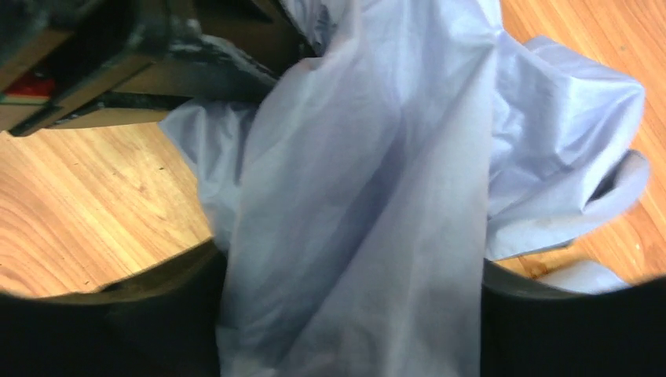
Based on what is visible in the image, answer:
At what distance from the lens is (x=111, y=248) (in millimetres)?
144

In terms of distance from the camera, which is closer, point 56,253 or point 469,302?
point 469,302

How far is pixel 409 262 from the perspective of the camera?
3.16 inches

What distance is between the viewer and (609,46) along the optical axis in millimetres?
174

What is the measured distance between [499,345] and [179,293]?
72 millimetres

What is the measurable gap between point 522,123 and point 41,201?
0.205 meters

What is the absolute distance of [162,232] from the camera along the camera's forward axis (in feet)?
0.481

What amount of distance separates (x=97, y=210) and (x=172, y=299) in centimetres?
9.2

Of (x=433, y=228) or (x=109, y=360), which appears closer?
(x=109, y=360)

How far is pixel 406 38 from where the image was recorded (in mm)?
109

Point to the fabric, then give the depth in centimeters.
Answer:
(353, 196), 9.9 centimeters

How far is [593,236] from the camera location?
17.8cm

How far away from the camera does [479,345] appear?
76mm

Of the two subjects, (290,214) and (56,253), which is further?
(56,253)

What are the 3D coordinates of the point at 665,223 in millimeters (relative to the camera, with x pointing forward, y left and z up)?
(185, -186, -20)

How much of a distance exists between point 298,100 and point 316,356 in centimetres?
6.8

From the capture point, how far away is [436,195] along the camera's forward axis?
83mm

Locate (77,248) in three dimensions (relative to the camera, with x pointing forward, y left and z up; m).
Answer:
(0.142, 0.107, -0.026)
